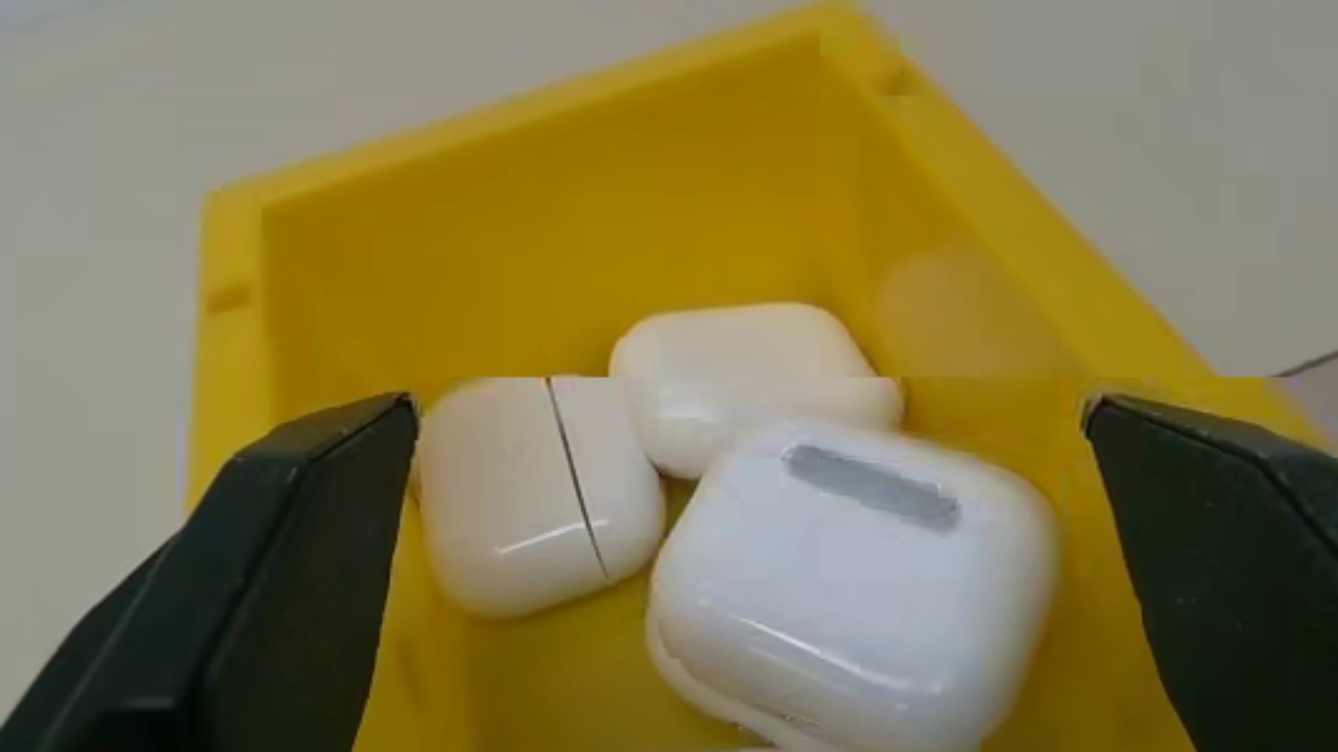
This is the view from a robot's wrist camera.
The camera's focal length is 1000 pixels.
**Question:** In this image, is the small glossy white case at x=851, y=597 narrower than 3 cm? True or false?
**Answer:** False

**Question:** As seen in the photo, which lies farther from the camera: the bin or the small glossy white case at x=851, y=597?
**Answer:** The bin sits farther back.

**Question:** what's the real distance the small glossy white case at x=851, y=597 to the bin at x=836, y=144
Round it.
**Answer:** I get 8 cm.

